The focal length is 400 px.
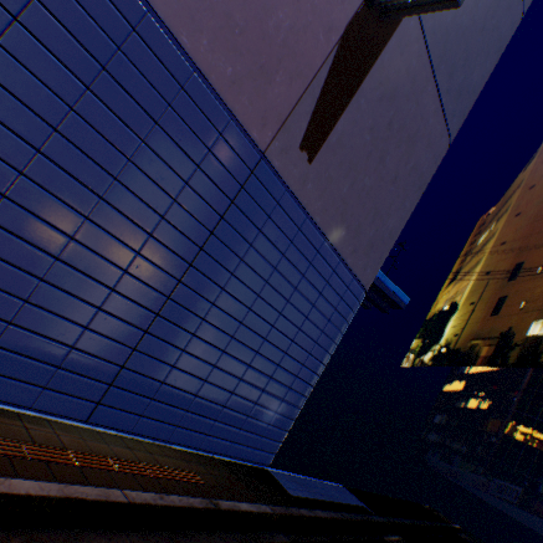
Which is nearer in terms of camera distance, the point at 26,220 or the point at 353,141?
the point at 26,220

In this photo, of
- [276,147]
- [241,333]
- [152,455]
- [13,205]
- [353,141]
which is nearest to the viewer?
[13,205]

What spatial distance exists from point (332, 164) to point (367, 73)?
171cm

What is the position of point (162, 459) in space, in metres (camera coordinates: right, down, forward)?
(-1.53, 2.66, 5.53)

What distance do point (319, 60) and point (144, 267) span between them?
4221 mm

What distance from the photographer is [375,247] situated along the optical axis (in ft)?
29.5

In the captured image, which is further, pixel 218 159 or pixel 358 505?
pixel 358 505

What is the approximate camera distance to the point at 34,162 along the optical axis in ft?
14.3

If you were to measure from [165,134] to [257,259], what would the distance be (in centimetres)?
232

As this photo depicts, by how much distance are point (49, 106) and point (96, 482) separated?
12.4 feet

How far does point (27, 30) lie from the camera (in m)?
4.12

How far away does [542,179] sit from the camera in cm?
4085

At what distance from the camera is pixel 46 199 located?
14.7 ft

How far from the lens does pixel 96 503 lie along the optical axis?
3677mm

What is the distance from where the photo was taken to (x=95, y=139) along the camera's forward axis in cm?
467

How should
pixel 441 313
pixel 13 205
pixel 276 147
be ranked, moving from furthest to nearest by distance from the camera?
pixel 441 313 > pixel 276 147 > pixel 13 205

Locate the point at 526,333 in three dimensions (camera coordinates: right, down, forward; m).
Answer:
(18.56, 4.53, 27.02)

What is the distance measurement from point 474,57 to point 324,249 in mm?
6469

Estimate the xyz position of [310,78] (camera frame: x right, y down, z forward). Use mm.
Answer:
(635, -2965, 6519)

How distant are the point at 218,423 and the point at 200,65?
5.46 metres

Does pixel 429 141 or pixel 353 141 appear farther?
pixel 429 141

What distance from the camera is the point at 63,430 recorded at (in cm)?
479

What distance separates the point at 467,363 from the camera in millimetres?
32666
